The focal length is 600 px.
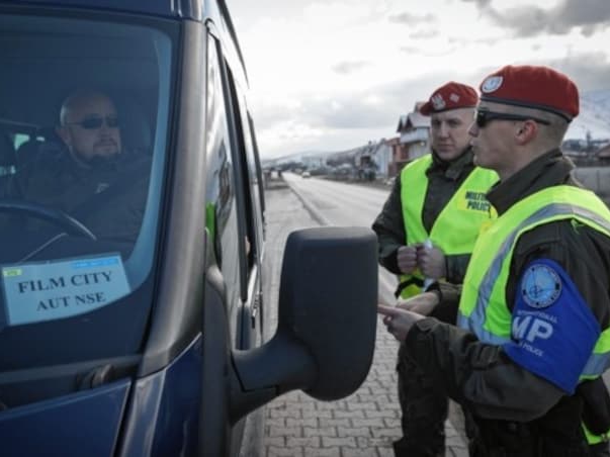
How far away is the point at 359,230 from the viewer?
4.39 feet

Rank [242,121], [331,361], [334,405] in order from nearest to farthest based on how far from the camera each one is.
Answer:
[331,361] < [242,121] < [334,405]

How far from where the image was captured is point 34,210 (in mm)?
1468

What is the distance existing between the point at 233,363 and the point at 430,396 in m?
2.10

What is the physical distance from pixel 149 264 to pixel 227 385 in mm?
321

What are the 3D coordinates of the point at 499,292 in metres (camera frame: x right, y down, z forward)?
(0.60, 0.20, 1.90)

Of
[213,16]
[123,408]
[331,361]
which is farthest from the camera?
[213,16]

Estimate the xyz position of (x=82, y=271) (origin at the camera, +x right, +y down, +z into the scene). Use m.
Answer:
(-0.50, 0.10, 1.34)

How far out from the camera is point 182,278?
4.28ft

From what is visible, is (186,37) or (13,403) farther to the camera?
(186,37)

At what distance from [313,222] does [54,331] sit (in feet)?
54.2

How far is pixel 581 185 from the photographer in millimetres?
2085

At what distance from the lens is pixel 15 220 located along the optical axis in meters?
1.45

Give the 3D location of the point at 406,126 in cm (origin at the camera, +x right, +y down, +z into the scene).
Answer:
(1327, -1339, 8056)

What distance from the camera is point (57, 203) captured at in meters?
1.49

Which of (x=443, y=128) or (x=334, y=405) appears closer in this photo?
(x=443, y=128)

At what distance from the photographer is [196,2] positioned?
1.67m

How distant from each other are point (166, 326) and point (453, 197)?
2213 millimetres

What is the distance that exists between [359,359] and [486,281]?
30.5 inches

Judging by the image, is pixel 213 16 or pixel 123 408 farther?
pixel 213 16

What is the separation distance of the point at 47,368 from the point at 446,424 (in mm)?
3487

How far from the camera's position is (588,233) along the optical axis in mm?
1750

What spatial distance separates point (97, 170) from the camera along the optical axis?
1.54 metres
